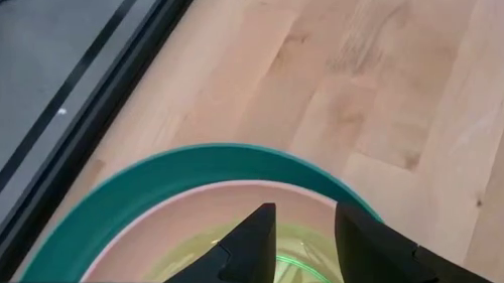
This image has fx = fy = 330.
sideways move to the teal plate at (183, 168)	Left by 7.4 centimeters.
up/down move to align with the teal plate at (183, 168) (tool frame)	Down by 2.2 centimeters.
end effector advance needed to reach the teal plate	11.2 centimeters.
